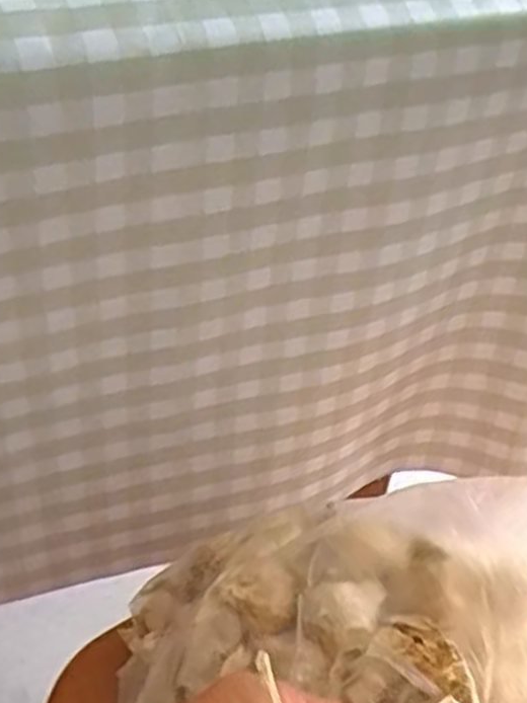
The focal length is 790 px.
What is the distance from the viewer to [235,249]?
1.104 ft

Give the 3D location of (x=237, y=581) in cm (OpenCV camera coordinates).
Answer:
(-1.1, 9.4, 32.1)

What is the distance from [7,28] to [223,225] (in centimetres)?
11.4

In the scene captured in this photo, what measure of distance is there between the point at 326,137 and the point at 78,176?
0.108 m

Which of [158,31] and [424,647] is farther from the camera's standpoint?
[424,647]

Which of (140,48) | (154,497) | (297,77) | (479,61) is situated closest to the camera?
(140,48)

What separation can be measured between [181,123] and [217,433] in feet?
0.551

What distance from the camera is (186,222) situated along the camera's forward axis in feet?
1.035

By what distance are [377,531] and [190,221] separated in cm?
16.1

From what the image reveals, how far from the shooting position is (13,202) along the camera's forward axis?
27.0cm

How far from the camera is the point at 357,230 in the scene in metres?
0.362

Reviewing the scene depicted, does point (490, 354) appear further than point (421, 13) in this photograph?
Yes

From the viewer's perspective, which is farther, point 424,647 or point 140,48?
point 424,647

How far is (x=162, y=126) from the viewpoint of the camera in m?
0.285

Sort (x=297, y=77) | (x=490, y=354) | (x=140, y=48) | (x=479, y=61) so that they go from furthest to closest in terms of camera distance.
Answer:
(x=490, y=354), (x=479, y=61), (x=297, y=77), (x=140, y=48)

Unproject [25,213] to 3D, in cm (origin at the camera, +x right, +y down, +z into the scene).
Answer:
(-8.6, -5.0, 27.6)

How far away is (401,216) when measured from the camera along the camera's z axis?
0.369 m

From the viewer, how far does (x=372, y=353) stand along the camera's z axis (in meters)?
0.415

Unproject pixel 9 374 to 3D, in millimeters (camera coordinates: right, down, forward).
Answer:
(-106, 10, 321)

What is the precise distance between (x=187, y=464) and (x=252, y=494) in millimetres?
49

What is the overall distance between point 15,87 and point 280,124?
0.108 meters

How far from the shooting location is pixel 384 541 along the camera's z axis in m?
0.357

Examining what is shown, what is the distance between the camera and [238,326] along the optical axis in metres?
0.364
